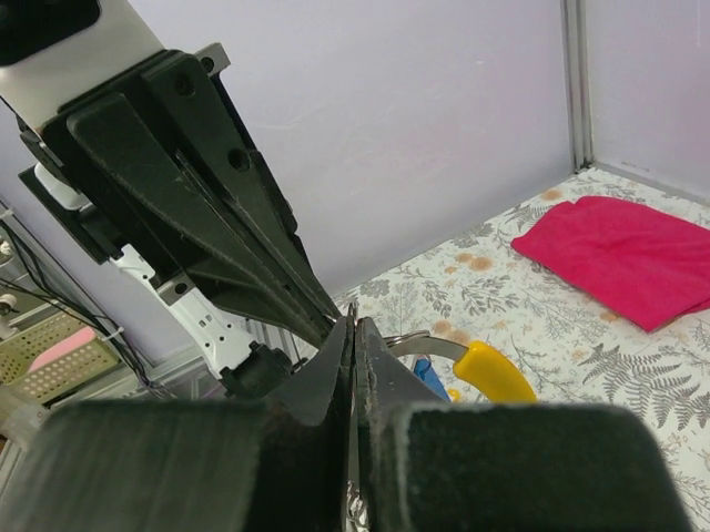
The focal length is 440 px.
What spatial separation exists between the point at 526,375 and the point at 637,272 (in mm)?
227

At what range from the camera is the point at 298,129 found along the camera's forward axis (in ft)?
2.45

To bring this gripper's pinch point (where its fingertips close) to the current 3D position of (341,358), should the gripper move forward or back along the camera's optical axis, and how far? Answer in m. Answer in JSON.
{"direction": "back", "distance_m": 0.046}

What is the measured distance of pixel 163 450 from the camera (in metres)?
0.03

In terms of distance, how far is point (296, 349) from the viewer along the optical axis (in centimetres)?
76.8

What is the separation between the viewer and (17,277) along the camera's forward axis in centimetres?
68.9

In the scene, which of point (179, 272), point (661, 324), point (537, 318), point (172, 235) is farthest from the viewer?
point (537, 318)

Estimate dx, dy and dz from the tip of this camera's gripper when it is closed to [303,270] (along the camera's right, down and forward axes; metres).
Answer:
(-0.021, -0.019, 0.019)

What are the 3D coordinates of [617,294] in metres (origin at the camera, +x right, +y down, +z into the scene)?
(0.356, 0.032, 0.594)

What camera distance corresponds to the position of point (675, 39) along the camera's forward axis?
656 mm

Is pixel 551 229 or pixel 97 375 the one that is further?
pixel 97 375

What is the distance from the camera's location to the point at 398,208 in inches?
34.72

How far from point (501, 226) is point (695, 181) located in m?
0.32

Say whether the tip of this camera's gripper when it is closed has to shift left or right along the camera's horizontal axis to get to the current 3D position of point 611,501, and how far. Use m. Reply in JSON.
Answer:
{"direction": "right", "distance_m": 0.018}

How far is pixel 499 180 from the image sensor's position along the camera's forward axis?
925 mm

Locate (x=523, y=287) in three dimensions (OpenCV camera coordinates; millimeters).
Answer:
(263, 27, 694)

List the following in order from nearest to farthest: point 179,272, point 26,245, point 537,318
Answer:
point 179,272
point 537,318
point 26,245

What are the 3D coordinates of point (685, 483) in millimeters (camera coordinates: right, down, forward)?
(314, 205, 414)

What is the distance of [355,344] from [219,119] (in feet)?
0.35

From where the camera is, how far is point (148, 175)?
15.6 centimetres

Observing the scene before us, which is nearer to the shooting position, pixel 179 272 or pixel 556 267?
pixel 179 272

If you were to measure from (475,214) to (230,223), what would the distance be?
0.84 m

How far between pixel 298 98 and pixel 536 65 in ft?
1.53

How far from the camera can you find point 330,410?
0.07 meters

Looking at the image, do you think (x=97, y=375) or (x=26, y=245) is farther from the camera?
(x=97, y=375)

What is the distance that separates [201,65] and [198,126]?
0.02 m

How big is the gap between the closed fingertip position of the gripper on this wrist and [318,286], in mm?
28
